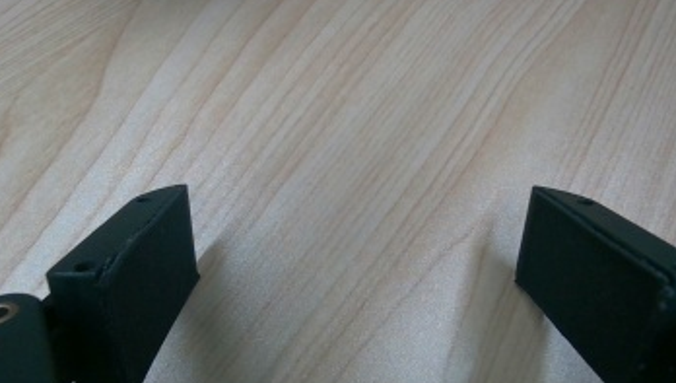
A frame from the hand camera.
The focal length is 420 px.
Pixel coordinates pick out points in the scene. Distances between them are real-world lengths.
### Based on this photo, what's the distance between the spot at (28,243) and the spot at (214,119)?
2.3 inches.

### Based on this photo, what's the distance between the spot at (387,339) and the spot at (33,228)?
3.7 inches.

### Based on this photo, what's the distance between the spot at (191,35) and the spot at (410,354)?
4.6 inches.

